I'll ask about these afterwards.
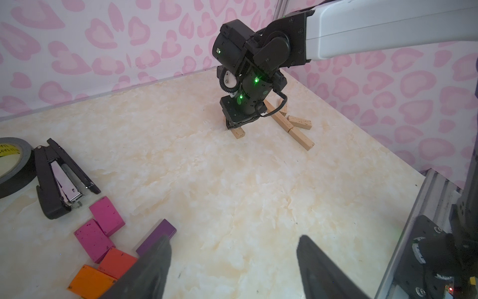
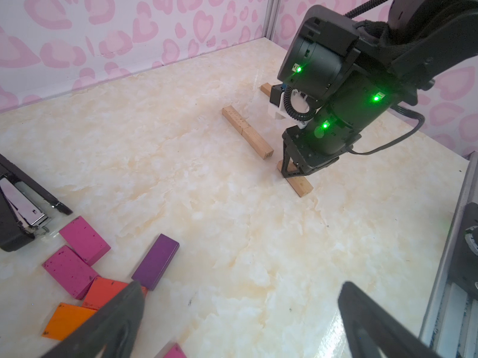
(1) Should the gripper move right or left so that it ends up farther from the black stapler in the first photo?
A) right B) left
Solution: A
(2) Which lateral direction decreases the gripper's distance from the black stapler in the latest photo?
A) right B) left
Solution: B
